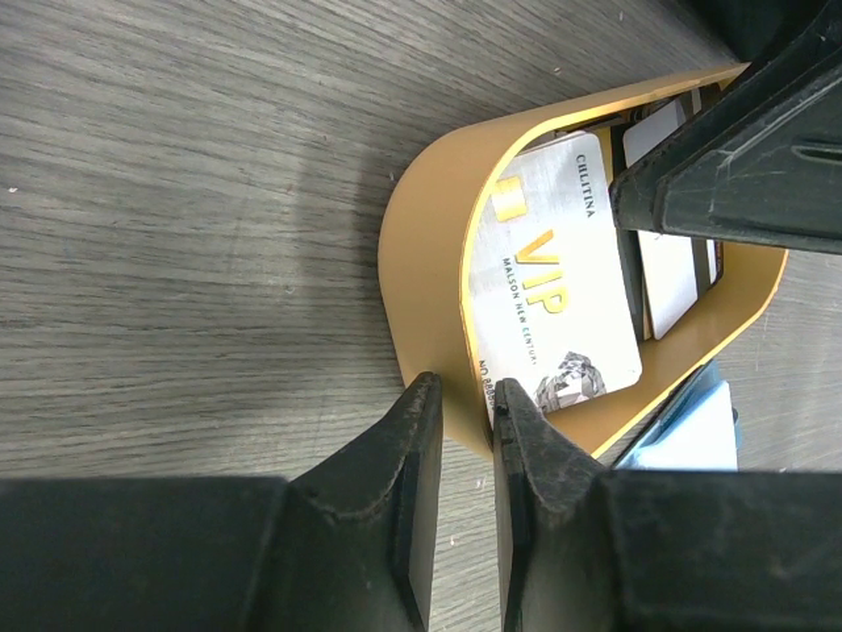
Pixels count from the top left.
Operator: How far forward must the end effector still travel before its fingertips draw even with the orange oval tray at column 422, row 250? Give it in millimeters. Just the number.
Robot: 19
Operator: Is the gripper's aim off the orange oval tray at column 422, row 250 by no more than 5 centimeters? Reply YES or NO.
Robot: YES
